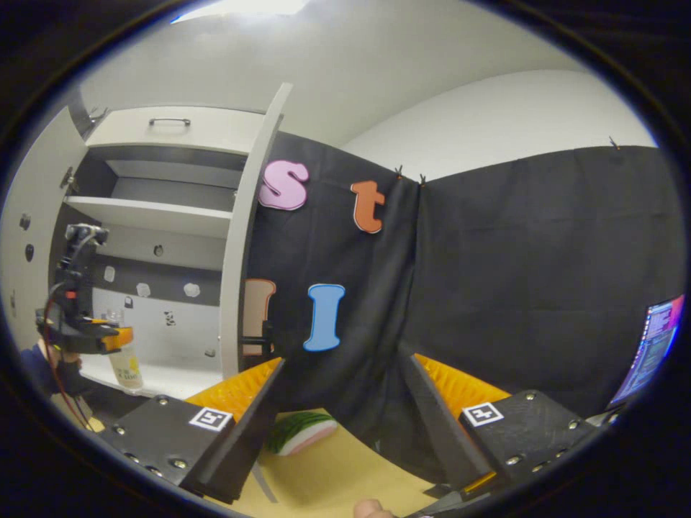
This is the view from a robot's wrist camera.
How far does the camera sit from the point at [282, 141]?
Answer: roughly 79.8 cm
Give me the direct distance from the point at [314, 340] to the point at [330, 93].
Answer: roughly 158.4 cm
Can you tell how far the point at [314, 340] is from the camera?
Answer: roughly 94.5 cm
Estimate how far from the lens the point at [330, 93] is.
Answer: roughly 109.3 cm
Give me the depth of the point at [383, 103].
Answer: roughly 115.4 cm
